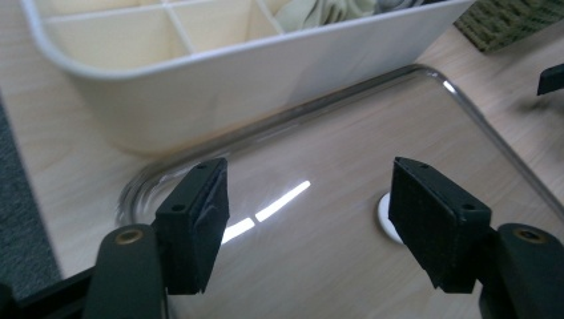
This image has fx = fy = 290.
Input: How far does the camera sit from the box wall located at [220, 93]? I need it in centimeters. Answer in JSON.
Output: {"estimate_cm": 14.8}
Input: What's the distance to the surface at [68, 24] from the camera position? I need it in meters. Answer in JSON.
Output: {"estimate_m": 0.141}
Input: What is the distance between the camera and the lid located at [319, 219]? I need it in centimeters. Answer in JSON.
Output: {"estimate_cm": 18.0}
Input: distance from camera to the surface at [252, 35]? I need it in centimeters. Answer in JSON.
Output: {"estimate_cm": 20.1}
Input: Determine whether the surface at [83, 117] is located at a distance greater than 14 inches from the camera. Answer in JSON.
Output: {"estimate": false}
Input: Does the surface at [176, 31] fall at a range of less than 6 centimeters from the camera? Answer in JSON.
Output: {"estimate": false}
